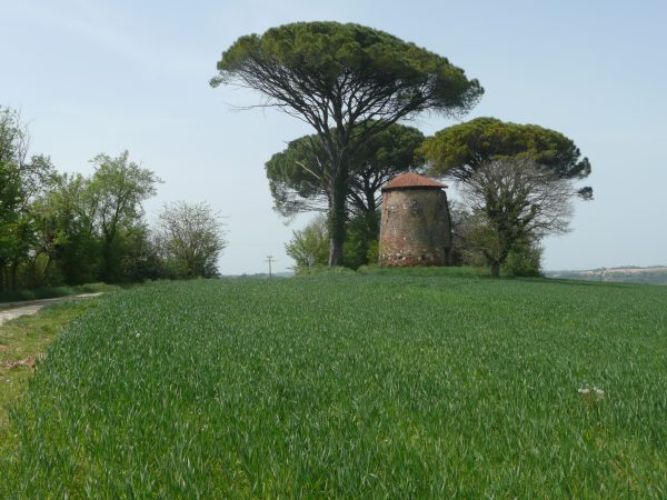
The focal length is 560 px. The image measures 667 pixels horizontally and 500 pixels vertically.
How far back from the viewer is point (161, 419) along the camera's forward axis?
14.1ft

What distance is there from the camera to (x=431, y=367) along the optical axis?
22.5 feet

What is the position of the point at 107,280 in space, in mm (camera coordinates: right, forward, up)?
(-14189, 35375, -1917)

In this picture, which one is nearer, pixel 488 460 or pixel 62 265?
pixel 488 460

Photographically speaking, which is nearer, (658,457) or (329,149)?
(658,457)

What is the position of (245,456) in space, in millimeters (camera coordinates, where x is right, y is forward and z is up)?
(-557, 3557, -1300)

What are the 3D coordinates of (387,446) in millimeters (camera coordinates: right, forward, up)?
(363, 3797, -1321)

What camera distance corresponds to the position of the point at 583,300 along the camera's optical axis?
64.3 feet

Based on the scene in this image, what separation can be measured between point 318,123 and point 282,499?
34159 millimetres

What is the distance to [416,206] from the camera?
41.0 metres

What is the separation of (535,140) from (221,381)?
41046 mm

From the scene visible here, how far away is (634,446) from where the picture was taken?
3.92 m

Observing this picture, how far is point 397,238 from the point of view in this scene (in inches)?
1645

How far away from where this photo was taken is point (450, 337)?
980 centimetres

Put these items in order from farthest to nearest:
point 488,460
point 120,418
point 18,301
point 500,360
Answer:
point 18,301 → point 500,360 → point 120,418 → point 488,460

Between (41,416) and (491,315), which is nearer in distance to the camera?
(41,416)

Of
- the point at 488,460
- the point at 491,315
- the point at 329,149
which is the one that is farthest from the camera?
the point at 329,149

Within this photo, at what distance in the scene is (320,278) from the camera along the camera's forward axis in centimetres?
3281

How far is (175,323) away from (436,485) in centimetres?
915

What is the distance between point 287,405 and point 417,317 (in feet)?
27.6

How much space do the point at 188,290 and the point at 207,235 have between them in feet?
71.2

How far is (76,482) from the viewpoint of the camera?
3.42 metres

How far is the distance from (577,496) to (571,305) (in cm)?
1561
